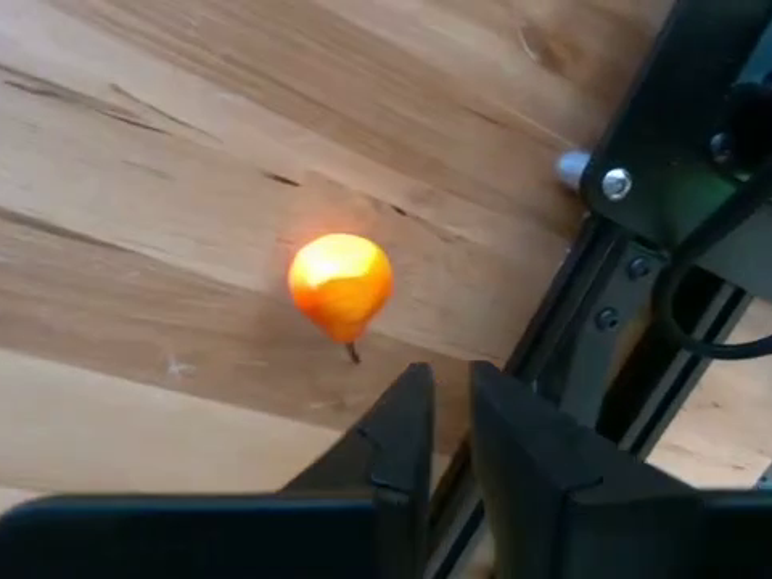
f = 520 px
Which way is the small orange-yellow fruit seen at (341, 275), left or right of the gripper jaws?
left
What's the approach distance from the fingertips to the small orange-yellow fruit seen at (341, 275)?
roughly 1.9 in
